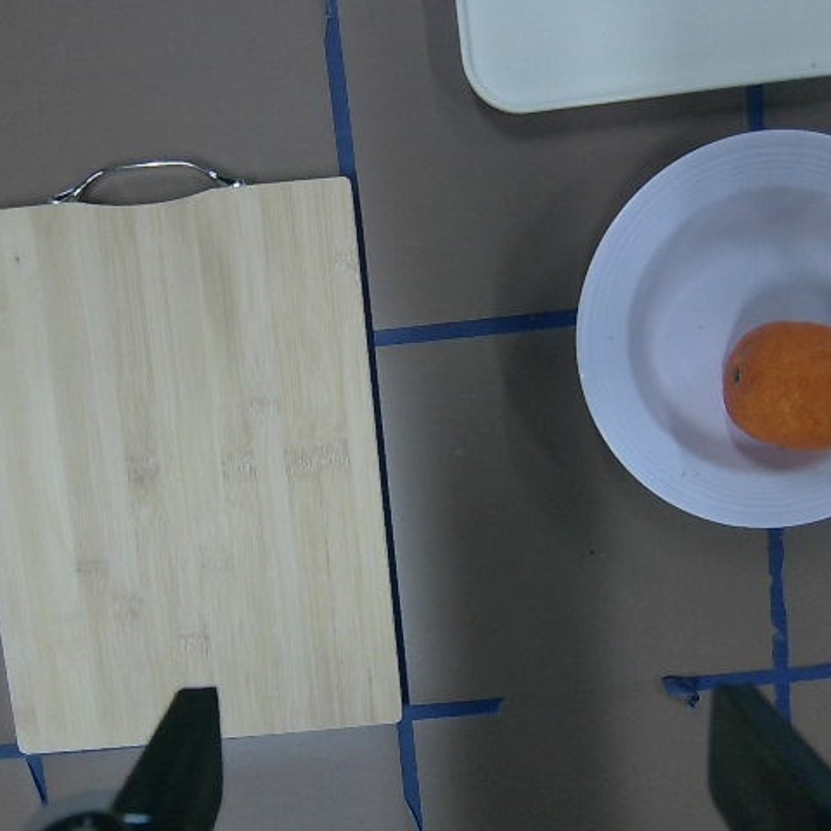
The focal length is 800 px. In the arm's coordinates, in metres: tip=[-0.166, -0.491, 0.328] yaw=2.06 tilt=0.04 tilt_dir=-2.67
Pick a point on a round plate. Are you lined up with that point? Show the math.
Round plate: at (774, 224)
Where the gripper would land: (420, 474)
Error right in the image: about 0.206 m
Error up in the image: about 0.145 m
Image right, in the arm's axes = (cos(yaw), sin(yaw)) = (cos(2.06), sin(2.06)) = (-0.470, 0.883)
Image up, in the arm's axes = (-sin(yaw), cos(yaw)) = (-0.883, -0.470)
Move = error right * image right + error up * image up = 0.206 * (-0.470, 0.883) + 0.145 * (-0.883, -0.470) = (-0.225, 0.114) m
Target = tip + move = (-0.166, -0.491) + (-0.225, 0.114) = (-0.391, -0.377) m
Distance to move = sqrt((-0.225)^2 + 0.114^2) = 0.252 m
Lined up (within 0.02 m)? 0.252 >= 0.02, so no
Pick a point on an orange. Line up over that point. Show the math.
Orange: at (800, 381)
Where the gripper would land: (420, 474)
Error right in the image: about 0.198 m
Error up in the image: about 0.055 m
Image right, in the arm's axes = (cos(yaw), sin(yaw)) = (cos(2.06), sin(2.06)) = (-0.470, 0.883)
Image up, in the arm's axes = (-sin(yaw), cos(yaw)) = (-0.883, -0.470)
Move = error right * image right + error up * image up = 0.198 * (-0.470, 0.883) + 0.055 * (-0.883, -0.470) = (-0.142, 0.149) m
Target = tip + move = (-0.166, -0.491) + (-0.142, 0.149) = (-0.308, -0.342) m
Distance to move = sqrt((-0.142)^2 + 0.149^2) = 0.206 m
Lined up already (within 0.02 m)? 0.206 >= 0.02, so no
